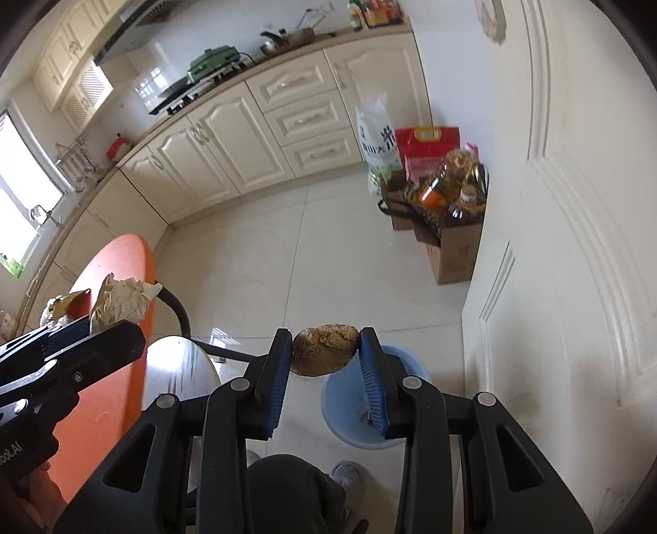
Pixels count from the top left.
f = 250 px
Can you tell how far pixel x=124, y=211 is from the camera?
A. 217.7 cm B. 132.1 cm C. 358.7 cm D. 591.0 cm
B
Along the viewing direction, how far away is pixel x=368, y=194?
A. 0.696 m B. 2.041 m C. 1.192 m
C
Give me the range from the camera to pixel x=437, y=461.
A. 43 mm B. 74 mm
A
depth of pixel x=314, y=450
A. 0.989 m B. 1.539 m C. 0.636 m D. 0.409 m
C
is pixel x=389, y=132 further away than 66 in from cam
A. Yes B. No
B
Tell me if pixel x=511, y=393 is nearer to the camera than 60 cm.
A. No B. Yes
B
